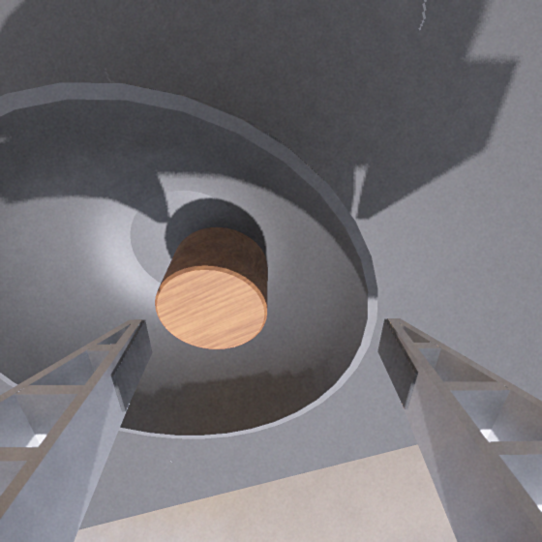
the cylinder at pixel column 215, row 289 distance from viewpoint: 4.7 inches
viewer distance to the bowl at pixel column 123, row 231: 5.6 inches
closer: the spot at pixel column 190, row 450 or the spot at pixel column 218, row 351: the spot at pixel column 218, row 351
the spot at pixel column 13, row 216 camera distance: 4.4 inches
line length the cylinder at pixel column 215, row 289 to the bowl at pixel column 123, row 231: 2.2 inches
distance between the spot at pixel column 190, row 450 and the spot at pixel column 13, row 216: 9.3 inches
the spot at pixel column 506, row 87 depth (from camera): 4.5 inches
